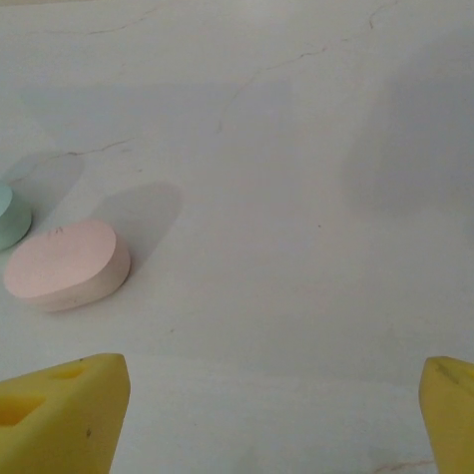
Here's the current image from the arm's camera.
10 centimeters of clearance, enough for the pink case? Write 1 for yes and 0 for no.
1
